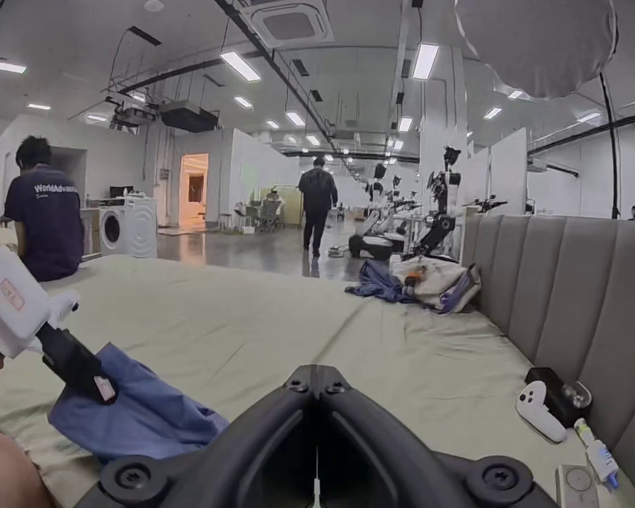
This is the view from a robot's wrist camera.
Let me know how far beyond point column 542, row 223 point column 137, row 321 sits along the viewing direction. 0.079 m
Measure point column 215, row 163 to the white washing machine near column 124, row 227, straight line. 4.902 m
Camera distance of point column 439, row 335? 0.642 m
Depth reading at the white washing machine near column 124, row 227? 2.625 m
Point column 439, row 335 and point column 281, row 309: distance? 0.459 m
